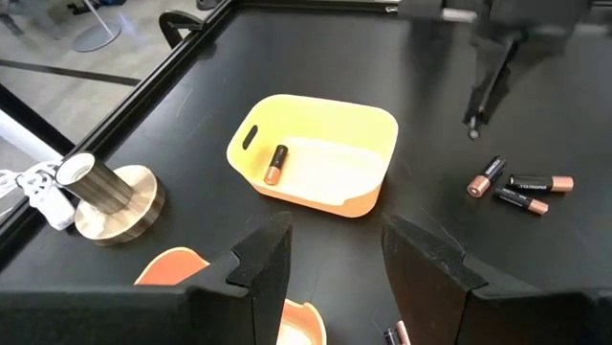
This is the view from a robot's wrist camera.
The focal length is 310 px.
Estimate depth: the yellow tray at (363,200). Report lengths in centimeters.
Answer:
28.2 cm
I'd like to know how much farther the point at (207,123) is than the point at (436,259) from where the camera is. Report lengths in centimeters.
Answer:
38.1 cm
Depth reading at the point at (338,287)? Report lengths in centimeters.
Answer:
28.7 cm
